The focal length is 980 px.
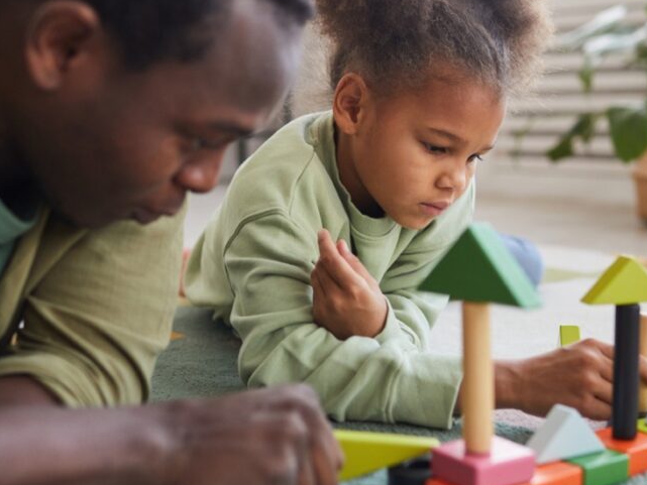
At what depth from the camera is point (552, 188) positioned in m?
3.67

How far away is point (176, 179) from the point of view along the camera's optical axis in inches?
28.5

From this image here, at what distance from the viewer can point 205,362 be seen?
125 centimetres

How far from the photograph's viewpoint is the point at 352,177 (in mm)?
1204

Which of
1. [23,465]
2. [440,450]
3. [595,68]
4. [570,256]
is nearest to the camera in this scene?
[23,465]

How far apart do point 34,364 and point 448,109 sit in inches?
21.3

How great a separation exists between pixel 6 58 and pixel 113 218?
14 cm

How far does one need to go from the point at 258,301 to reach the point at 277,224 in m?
0.09

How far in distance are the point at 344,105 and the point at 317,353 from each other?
0.35 metres

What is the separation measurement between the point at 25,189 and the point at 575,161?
3053 mm

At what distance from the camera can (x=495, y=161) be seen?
3.93 meters

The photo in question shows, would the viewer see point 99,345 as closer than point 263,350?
Yes

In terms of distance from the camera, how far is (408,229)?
1.24 m

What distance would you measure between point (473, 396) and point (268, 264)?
35 centimetres

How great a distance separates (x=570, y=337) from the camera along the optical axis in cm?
103

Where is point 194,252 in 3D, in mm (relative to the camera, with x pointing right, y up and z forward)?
(-200, -15, 1530)

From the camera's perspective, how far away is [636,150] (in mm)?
2659

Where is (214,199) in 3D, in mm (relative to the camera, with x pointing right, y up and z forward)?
(-385, 154, 3481)

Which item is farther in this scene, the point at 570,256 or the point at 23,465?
the point at 570,256

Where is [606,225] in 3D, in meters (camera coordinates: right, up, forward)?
(0.83, 0.05, 2.84)

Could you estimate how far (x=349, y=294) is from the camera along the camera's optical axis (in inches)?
38.2

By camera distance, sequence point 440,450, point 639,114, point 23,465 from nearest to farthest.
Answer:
point 23,465 → point 440,450 → point 639,114

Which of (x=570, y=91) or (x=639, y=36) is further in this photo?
(x=570, y=91)
